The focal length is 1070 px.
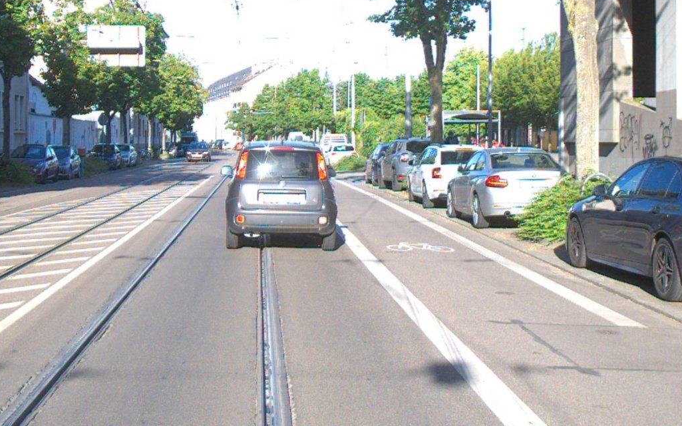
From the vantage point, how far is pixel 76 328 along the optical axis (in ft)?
28.9

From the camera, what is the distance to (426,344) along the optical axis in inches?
334

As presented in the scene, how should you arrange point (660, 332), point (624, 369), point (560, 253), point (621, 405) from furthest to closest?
point (560, 253) → point (660, 332) → point (624, 369) → point (621, 405)

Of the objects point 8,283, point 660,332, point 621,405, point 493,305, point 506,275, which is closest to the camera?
point 621,405

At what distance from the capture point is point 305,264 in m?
13.7

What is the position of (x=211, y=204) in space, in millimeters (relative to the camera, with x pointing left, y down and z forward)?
(3152, -193, 26102)

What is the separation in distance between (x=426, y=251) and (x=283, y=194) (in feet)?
7.59

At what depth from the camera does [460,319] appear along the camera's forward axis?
9.74m

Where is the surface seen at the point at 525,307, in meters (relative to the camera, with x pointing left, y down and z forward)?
(-1.78, 0.86, 10.61)

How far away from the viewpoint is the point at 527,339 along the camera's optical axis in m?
9.01

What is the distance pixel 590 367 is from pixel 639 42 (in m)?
26.9

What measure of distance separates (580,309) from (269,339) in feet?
12.0

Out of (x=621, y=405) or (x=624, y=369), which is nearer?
(x=621, y=405)

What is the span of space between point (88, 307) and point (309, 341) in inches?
104

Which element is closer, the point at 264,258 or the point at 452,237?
the point at 264,258

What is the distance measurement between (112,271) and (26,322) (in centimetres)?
363

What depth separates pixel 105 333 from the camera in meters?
8.74

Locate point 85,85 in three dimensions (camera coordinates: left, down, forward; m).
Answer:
(12.47, -5.92, 51.61)

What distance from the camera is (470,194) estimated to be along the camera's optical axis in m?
21.0

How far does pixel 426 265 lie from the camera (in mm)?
13861

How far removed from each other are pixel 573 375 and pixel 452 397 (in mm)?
1193

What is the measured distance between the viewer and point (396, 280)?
1231 centimetres

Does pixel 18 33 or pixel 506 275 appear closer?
pixel 506 275
